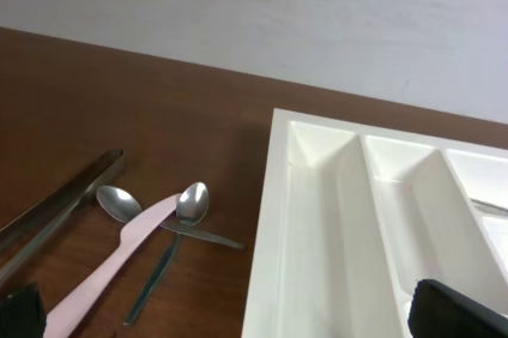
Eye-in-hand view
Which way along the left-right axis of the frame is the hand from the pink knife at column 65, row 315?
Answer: right
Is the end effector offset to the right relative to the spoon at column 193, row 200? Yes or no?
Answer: yes
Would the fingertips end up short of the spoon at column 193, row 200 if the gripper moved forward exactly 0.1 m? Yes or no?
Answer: yes
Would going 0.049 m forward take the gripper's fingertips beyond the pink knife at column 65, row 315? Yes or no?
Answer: no
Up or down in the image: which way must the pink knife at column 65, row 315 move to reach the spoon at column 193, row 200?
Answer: up
